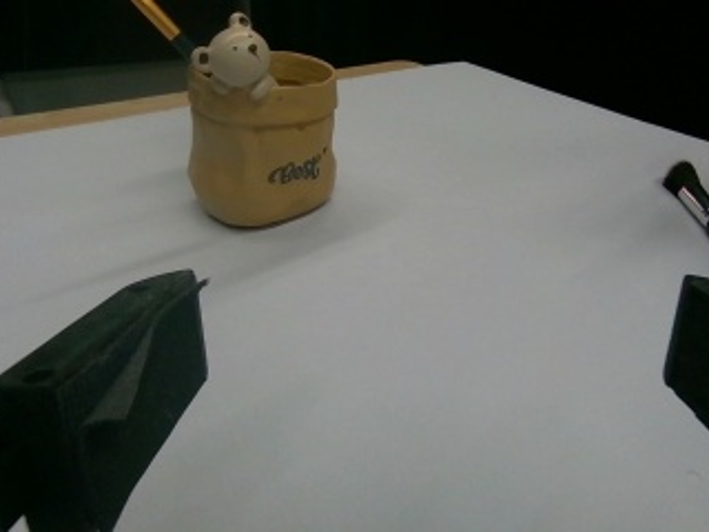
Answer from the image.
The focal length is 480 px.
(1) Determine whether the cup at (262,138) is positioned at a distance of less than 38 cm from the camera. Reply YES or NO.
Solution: YES.
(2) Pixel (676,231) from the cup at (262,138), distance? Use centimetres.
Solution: 27.2 cm.
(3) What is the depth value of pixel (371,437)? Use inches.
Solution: 6.7 in.
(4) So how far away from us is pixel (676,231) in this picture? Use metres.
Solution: 0.305 m.
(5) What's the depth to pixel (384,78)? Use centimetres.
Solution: 54.0 cm.
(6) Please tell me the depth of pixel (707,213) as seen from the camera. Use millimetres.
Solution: 303 mm.
